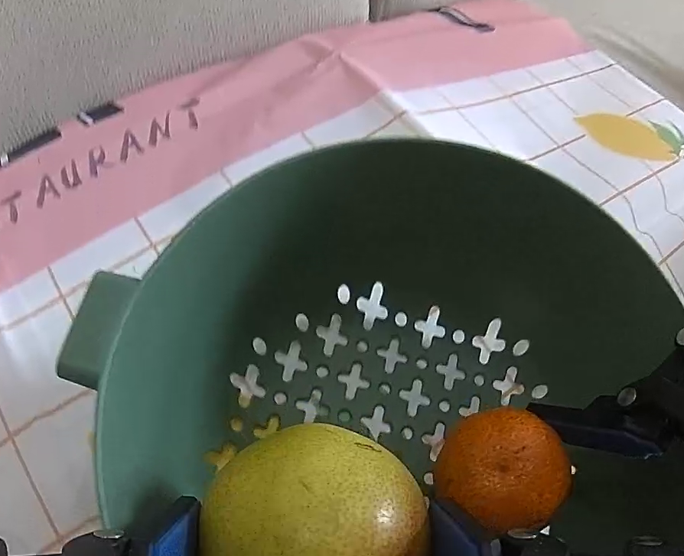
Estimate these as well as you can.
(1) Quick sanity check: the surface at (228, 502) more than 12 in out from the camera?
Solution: no
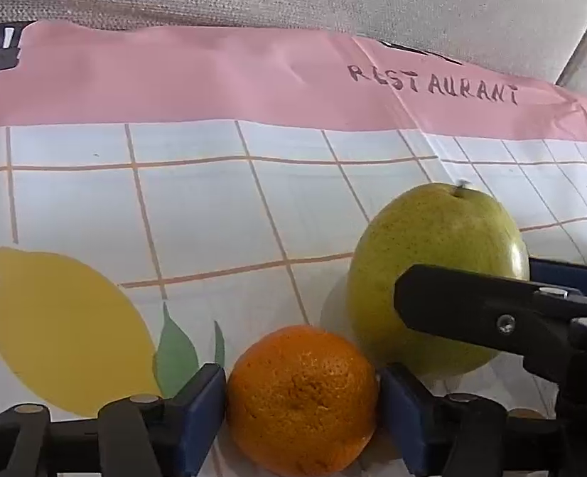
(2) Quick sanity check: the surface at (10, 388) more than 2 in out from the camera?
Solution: yes
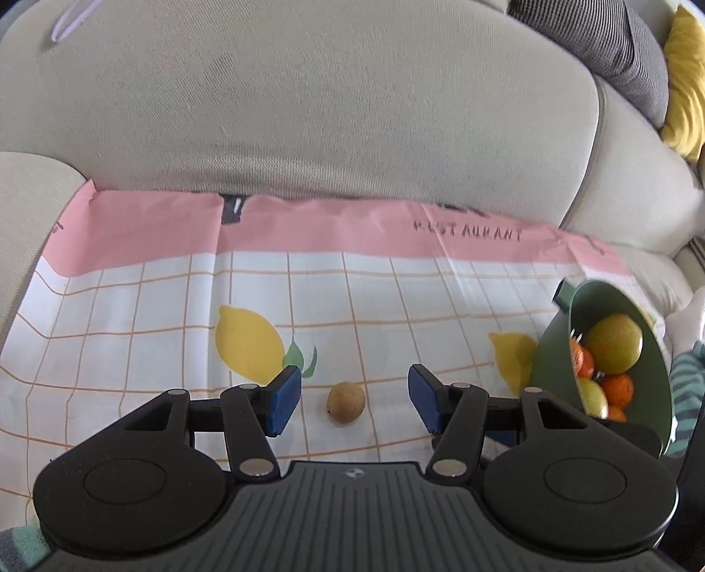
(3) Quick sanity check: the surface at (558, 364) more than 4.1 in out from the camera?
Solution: yes
